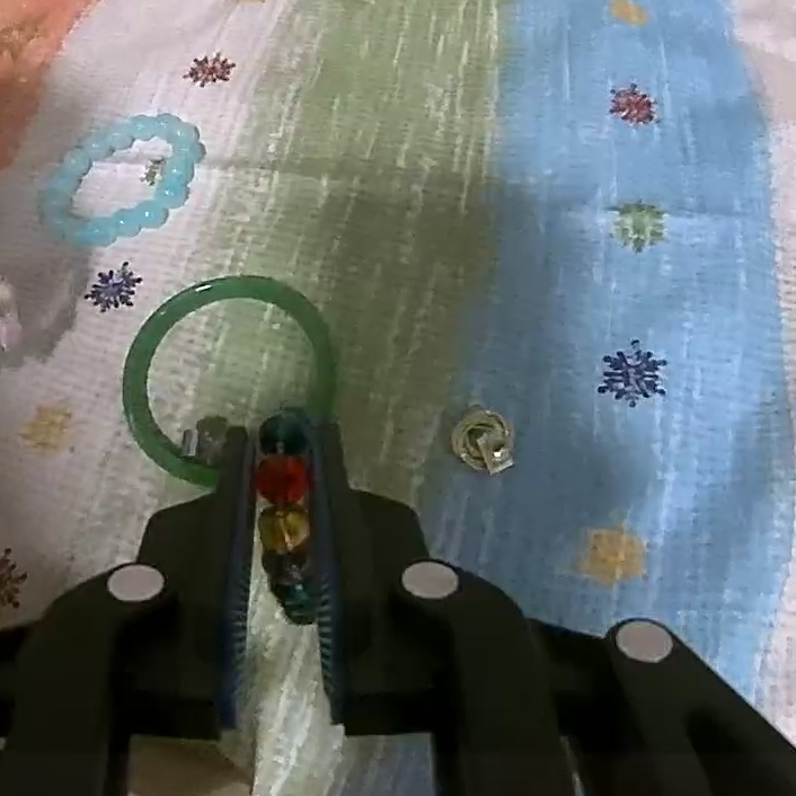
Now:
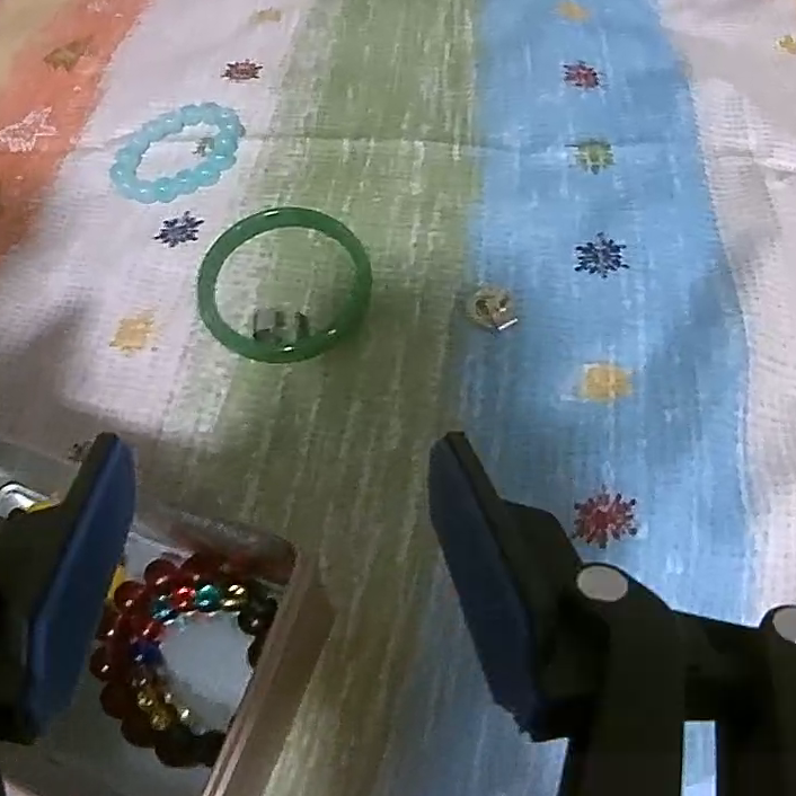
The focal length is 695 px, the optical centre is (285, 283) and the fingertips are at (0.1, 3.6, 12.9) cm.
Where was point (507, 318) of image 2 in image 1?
[501, 459]
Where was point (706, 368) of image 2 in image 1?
[741, 557]
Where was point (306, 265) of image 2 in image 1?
[257, 357]
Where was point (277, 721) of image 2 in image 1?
out of view
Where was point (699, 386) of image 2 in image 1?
[728, 580]
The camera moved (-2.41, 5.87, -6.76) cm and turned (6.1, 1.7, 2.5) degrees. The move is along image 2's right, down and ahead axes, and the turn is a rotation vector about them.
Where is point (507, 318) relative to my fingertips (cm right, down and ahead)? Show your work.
In image 1: (501, 459)
Lens distortion: large, but it mostly cancels out here
Corrected for the turn = (501, 459) rotated by (-6.1, -1.7, -2.5) degrees = (494, 529)
Shift in y = 529 − 318 = 211 px
Pixels from centre = 529 − 283 = 246 px
Depth = (focal length × move down − pixels from centre × move ahead) ÷ shift = (695 × 5.87 − 246 × (-6.76)) ÷ 211 = (4079.65 − (-1662.96)) ÷ 211 = 5742.61 ÷ 211 = 27.2 cm
Right of the camera ≈ 9.0 cm
Down from the camera ≈ 1.4 cm
Offset = (right, down, depth) − fingertips = (9.0, 1.4, 27.2) − (0.1, 3.6, 12.9) = (8.9, -2.2, 14.3) cm
Between the fingers? no
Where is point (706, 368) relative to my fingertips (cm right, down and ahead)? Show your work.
In image 1: (741, 557)
Lens distortion: too large to triangulate
Depth ≈ 22.7 cm
Right of the camera ≈ 16.0 cm
Down from the camera ≈ 3.2 cm
Offset = (right, down, depth) − fingertips = (16.0, 3.2, 22.7) − (0.1, 3.6, 12.9) = (15.9, -0.4, 9.8) cm
Between the fingers? no
